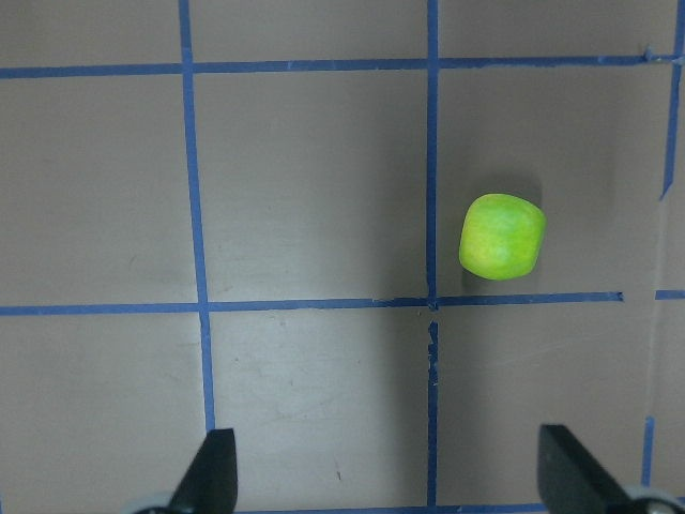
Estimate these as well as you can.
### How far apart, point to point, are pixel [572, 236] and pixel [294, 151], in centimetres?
About 29.9 centimetres.

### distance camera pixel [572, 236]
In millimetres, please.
About 516 millimetres from the camera.

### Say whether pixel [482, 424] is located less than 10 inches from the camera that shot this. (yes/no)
no

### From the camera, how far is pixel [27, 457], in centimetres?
It's roughly 53.9 centimetres from the lens.

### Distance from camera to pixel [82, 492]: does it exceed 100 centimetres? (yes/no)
no

